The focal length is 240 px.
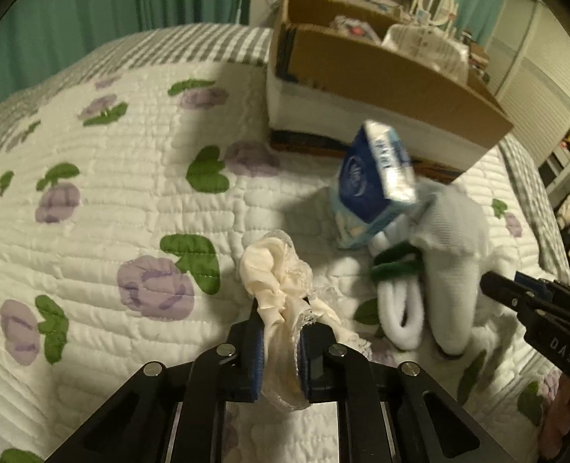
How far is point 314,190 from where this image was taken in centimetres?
17.6

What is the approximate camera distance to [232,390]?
0.057 metres

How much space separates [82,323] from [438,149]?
30.1cm

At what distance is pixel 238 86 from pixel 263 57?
0.088 meters

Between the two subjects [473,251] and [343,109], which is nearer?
[473,251]

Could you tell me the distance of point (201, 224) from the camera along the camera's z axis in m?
0.147

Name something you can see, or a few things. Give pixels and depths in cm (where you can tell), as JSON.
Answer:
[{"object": "green band", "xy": [397, 267]}, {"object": "blue tissue pack", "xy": [374, 177], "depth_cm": 10.9}, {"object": "cream lace-trimmed cloth", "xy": [278, 278]}]

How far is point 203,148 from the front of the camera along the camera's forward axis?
17.4cm

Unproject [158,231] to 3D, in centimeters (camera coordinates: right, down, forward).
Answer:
(-8.1, -0.1, 13.8)

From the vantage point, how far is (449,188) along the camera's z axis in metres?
0.137

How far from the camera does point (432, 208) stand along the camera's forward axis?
0.410 ft

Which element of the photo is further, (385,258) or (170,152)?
(170,152)

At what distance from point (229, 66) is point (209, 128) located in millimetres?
119

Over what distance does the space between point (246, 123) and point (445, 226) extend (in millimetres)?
174

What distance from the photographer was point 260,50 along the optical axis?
10.29 inches

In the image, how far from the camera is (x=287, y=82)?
129 mm

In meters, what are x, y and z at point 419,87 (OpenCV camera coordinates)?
(0.089, -0.097, 0.119)

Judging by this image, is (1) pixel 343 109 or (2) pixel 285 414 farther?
(1) pixel 343 109
